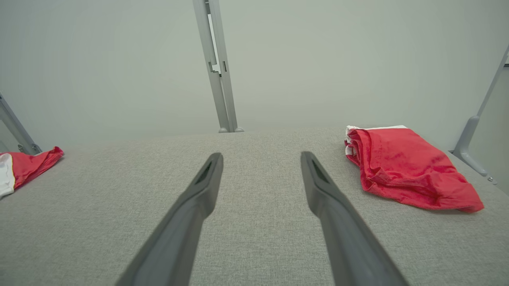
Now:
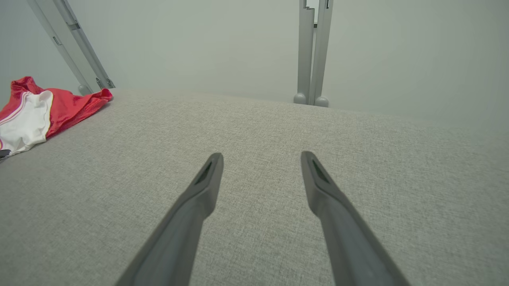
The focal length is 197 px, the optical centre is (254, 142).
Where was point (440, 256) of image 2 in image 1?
[273, 178]
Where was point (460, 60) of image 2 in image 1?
[307, 93]
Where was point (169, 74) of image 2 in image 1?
[104, 129]
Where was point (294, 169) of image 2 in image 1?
hidden
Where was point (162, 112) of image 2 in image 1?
[116, 153]
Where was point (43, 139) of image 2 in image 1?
[11, 190]
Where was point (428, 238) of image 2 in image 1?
[269, 173]
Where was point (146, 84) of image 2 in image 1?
[79, 142]
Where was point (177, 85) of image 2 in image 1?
[113, 138]
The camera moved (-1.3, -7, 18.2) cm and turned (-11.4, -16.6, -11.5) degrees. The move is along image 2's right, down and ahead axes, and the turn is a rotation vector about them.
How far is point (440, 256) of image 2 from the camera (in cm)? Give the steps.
In image 1: (273, 178)
Lens distortion: too large to triangulate
Depth by eye: about 13.4 cm
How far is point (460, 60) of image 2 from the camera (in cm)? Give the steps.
In image 1: (307, 93)
Lens distortion: too large to triangulate
Depth by eye: about 40.3 cm
